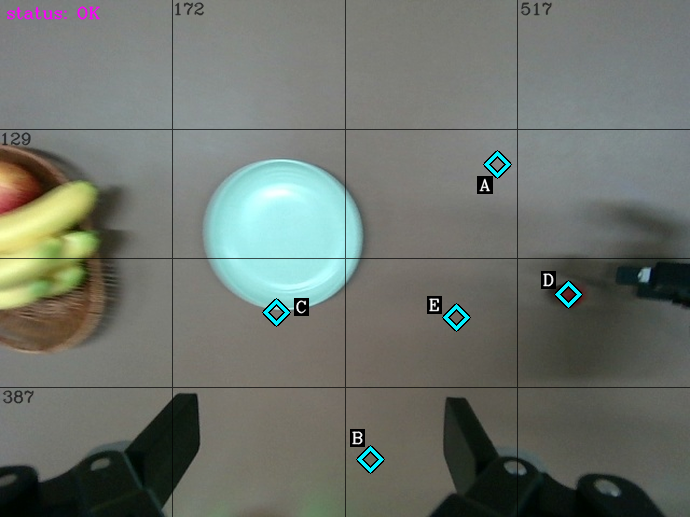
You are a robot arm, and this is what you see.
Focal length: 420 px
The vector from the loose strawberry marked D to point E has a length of 6.1 inches.
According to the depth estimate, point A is 21.6 inches from the camera.
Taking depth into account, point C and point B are 10.9 inches apart.
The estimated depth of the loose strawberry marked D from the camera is 22.6 inches.
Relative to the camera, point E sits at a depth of 23.4 inches.
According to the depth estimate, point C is 23.3 inches from the camera.
